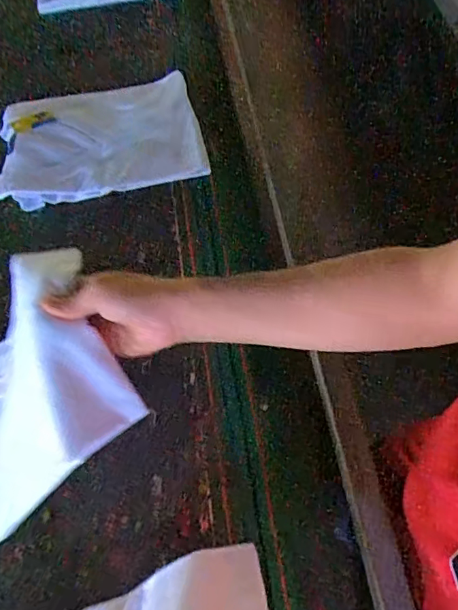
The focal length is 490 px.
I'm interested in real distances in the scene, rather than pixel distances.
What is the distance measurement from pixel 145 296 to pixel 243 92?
24.08 inches

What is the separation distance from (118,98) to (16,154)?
0.19 m

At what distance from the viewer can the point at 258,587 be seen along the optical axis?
504 mm

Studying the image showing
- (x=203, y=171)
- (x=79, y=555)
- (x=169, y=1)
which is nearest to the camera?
(x=79, y=555)

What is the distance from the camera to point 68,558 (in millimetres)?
530

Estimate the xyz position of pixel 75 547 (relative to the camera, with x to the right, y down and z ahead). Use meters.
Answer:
(-0.159, 0.252, 0.533)

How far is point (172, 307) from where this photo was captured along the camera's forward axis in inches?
18.31

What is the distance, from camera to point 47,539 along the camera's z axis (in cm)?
53.0

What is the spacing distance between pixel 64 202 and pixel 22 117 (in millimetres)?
165

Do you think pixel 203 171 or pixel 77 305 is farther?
pixel 203 171

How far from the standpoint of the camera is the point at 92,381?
0.48 meters

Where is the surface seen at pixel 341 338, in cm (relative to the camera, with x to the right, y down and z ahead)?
(10.3, 3.0, 45.0)

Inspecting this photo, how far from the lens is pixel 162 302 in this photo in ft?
1.52

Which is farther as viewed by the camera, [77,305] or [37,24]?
[37,24]

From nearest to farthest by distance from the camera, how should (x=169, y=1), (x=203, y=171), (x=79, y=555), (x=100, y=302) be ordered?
(x=100, y=302) → (x=79, y=555) → (x=203, y=171) → (x=169, y=1)

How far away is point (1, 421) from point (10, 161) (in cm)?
39.4

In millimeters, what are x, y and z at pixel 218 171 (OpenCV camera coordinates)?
(-18, -236, 857)

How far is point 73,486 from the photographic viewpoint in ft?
1.80

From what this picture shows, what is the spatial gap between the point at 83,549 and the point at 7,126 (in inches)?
25.01

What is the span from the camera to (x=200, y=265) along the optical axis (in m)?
0.79

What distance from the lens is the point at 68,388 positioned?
0.47m

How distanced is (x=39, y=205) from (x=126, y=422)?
0.40 metres

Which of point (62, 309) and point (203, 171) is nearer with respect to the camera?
point (62, 309)
